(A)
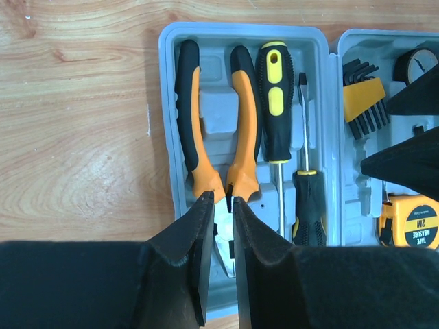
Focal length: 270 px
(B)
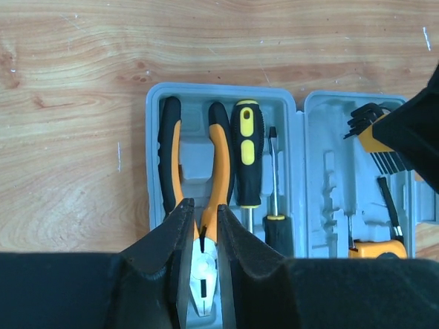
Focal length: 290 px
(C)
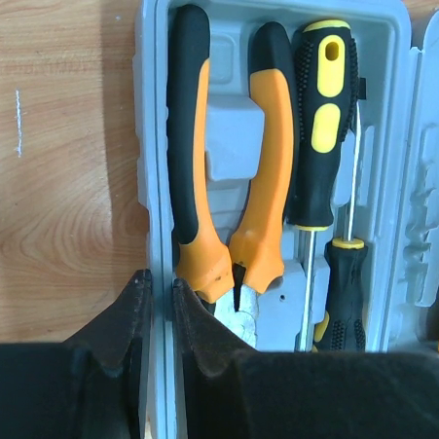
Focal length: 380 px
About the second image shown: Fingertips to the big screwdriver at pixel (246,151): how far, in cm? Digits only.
8.5
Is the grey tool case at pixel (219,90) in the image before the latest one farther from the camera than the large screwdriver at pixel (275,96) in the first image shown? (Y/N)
Y
